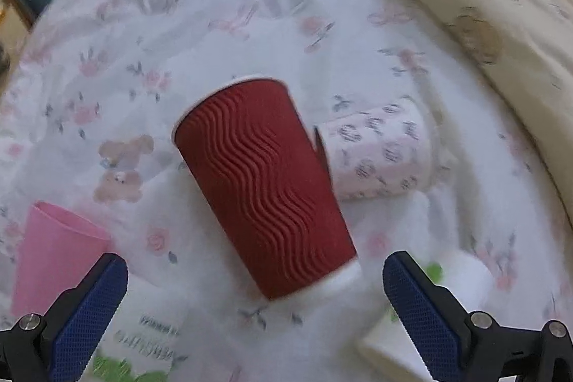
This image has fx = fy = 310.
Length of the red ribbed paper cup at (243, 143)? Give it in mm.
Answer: 129 mm end to end.
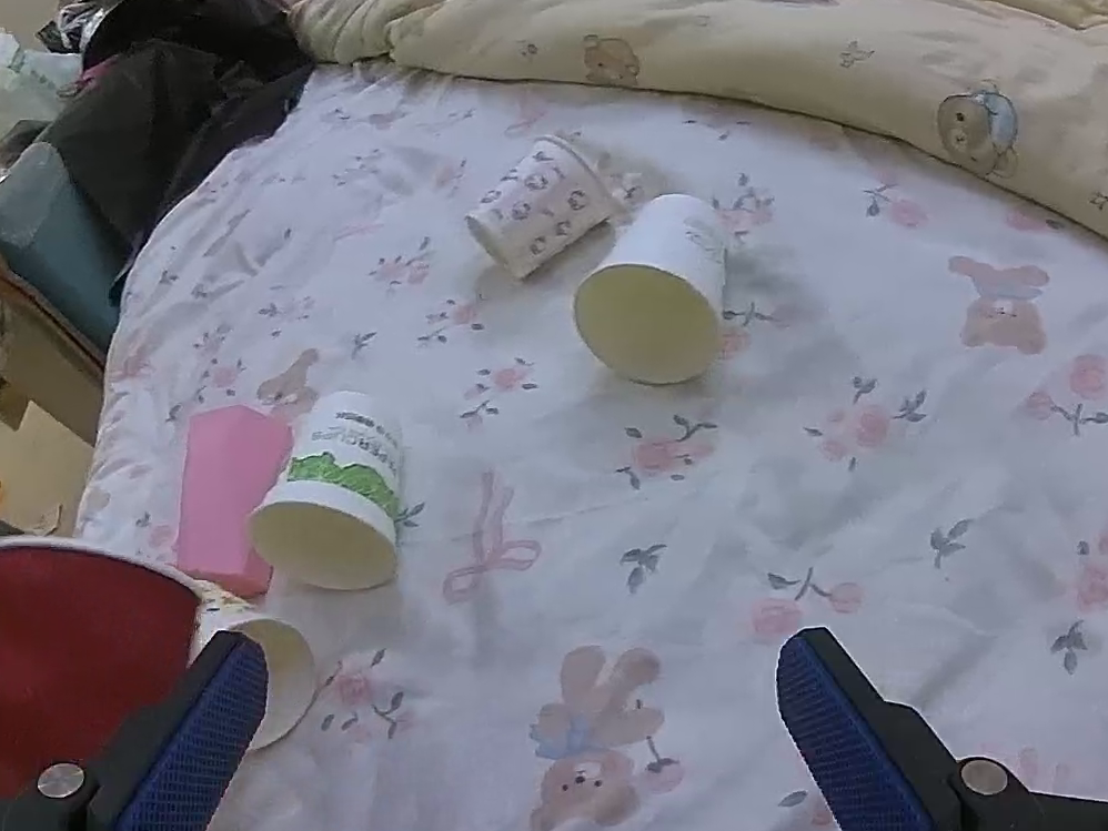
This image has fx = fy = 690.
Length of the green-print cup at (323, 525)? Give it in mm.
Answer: 97 mm end to end.
